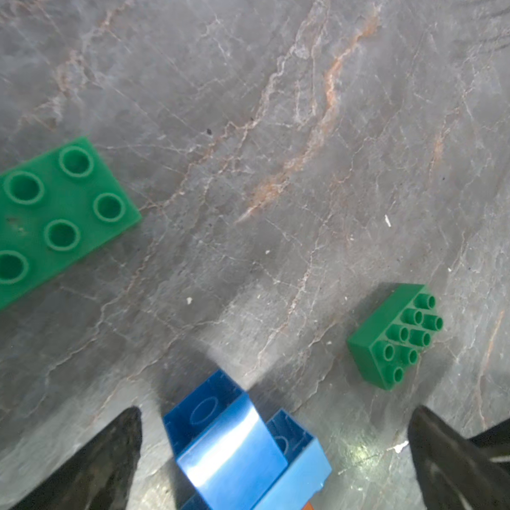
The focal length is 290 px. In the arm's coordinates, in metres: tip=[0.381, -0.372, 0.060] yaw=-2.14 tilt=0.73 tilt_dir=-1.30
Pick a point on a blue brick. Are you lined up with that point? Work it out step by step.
Blue brick: at (229, 457)
Spot straight below the gripper: (246, 396)
Gap right in the picture ≈ -0.007 m
Gap up in the picture ≈ -0.020 m
Picture right, in the arm's axes = (cos(yaw), sin(yaw)) = (cos(-2.14), sin(-2.14)) = (-0.539, -0.842)
Picture up, in the arm's axes = (-sin(yaw), cos(yaw)) = (0.842, -0.539)
Move = gap right × picture right + gap up × picture up = -0.007 × (-0.539, -0.842) + (-0.020) × (0.842, -0.539) = (-0.013, 0.017) m
New position = tip + move = (0.381, -0.372) + (-0.013, 0.017) = (0.368, -0.355) m
Distance to move = √((-0.013)² + 0.017²) = 0.021 m
Lined up (within 0.02 m)? 0.021 ≥ 0.02, so no
